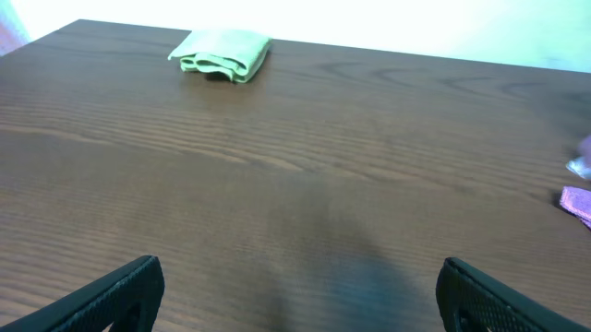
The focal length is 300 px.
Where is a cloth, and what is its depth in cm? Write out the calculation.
Position in the image: (226, 52)
Edges: (181, 43), (263, 61)
Apparent size = √((263 − 181)² + (61 − 43)²) = 84 px
Physical size ≈ 13.1 cm
Depth = focal length × physical size ÷ apparent size = 300 × 13.1 ÷ 84 = 46.8 cm
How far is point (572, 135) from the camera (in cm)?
39.7
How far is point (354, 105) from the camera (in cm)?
42.3
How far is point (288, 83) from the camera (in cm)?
45.8
